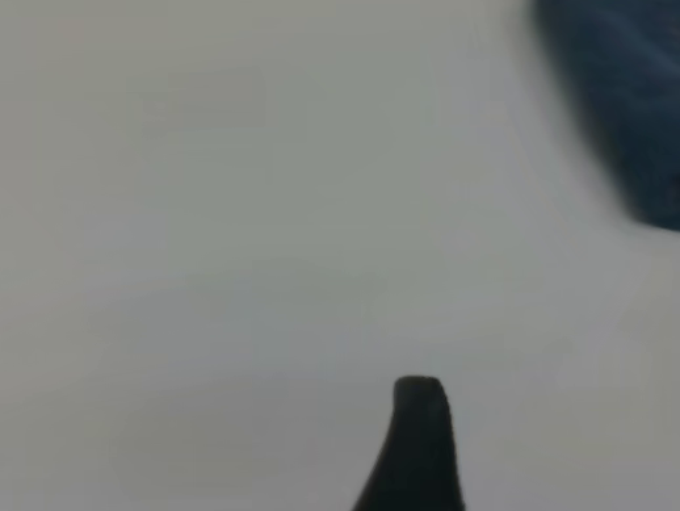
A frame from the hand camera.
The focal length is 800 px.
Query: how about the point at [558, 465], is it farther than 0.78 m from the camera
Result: no
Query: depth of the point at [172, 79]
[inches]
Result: Maybe 23.2 in.
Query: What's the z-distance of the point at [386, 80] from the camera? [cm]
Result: It's about 59.0 cm away.
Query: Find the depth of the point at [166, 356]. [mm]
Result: 472 mm, roughly.
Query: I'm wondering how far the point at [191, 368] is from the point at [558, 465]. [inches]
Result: They're about 8.4 in apart.
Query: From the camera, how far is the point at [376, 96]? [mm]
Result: The camera is 582 mm from the point at [376, 96].
